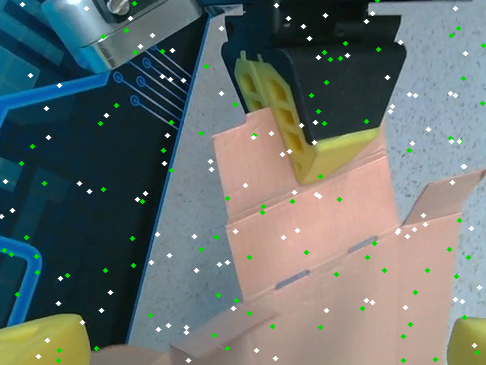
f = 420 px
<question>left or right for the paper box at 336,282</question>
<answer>right</answer>
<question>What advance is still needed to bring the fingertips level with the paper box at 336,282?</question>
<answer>0.106 meters</answer>
